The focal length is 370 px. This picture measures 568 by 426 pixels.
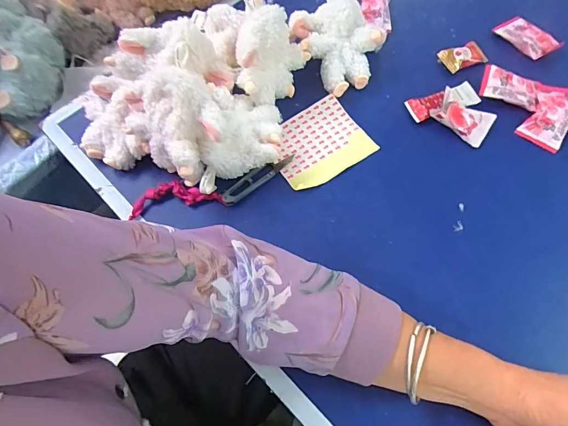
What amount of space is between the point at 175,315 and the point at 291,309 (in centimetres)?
9.7

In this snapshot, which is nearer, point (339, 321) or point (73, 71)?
point (339, 321)

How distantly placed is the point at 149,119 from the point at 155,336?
0.777 feet

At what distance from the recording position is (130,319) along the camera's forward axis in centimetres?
24.4

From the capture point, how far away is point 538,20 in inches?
21.28

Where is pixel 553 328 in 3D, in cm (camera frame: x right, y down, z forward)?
(27.7, 11.8, 37.6)

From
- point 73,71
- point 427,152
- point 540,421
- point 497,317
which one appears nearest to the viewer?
point 540,421

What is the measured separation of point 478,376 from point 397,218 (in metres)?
0.184

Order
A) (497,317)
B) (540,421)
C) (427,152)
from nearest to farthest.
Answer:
(540,421)
(497,317)
(427,152)

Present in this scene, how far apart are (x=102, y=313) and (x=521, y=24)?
0.628 meters

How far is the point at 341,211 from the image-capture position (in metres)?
0.434

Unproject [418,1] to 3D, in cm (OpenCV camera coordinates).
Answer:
(21.3, -33.4, 57.9)

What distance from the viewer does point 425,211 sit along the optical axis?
42.8 cm

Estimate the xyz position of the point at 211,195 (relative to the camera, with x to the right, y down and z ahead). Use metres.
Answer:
(-0.086, -0.021, 0.431)

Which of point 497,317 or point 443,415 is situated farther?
point 497,317

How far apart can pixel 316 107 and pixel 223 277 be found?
11.00 inches

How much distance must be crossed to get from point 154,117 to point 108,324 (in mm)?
235

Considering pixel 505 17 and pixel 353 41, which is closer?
pixel 353 41

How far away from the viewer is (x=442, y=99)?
0.461 metres

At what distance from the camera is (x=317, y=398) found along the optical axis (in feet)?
1.127

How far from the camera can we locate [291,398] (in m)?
0.346

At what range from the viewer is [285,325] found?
0.314m

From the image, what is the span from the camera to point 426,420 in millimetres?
327
